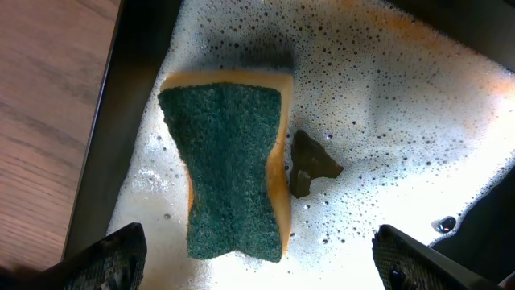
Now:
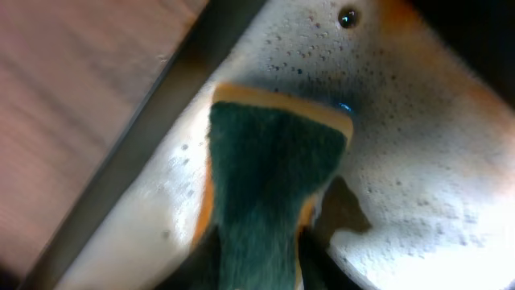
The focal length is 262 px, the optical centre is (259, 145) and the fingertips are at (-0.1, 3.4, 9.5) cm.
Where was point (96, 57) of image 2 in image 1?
[63, 78]
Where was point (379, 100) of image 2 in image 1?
[314, 51]
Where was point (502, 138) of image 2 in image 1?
[435, 59]
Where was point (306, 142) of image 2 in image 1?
[246, 105]
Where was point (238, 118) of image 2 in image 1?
[183, 99]
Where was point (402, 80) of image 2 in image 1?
[329, 28]
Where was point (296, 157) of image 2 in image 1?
[243, 120]
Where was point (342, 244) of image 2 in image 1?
[320, 190]
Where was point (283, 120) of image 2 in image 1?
[223, 91]
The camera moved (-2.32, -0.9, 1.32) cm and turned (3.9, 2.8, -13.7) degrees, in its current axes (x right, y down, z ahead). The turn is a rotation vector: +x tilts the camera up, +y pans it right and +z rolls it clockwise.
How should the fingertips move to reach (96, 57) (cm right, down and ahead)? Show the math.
In image 1: (63, 78)
Lens distortion: small
With the camera's turn undone = (63, 78) rotated by (-3.9, -2.8, 13.7) degrees = (67, 48)
Parallax in x = 67 - 96 = -29 px
Pixels from centre = 67 - 259 = -192 px
Depth = (focal length * move right - pixels from centre * move ahead) / parallax = (262 * (-2.32) - (-192) * 1.32) / (-29) = (-607.84 - (-253.44)) / (-29) = -354.4 / (-29) = 12.2 cm
Right of the camera ~ -7.7 cm
Down from the camera ~ -4.2 cm
Offset = (right, down, depth) - fingertips = (-7.7, -4.2, 12.2) - (-0.1, 3.4, 9.5) = (-7.6, -7.6, 2.7) cm
Is that point where the fingertips would close? no
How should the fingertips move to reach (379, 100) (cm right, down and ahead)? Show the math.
In image 1: (314, 51)
Lens distortion: small
With the camera's turn undone = (314, 51) rotated by (-3.9, -2.8, 13.7) degrees = (318, 85)
Parallax in x = 318 - 379 = -61 px
Pixels from centre = 318 - 259 = 59 px
Depth = (focal length * move right - pixels from centre * move ahead) / parallax = (262 * (-2.32) - 59 * 1.32) / (-61) = (-607.84 - 77.88) / (-61) = -685.72 / (-61) = 11.2 cm
Right of the camera = (x - centre x) * depth / focal length = (379 - 259) * 11.2 / 262 = 5.1 cm
Down from the camera = (y - centre y) * depth / focal length = (100 - 145) * 11.2 / 262 = -1.9 cm
Offset = (right, down, depth) - fingertips = (5.1, -1.9, 11.2) - (-0.1, 3.4, 9.5) = (5.2, -5.3, 1.7) cm
Is that point where the fingertips would close? no
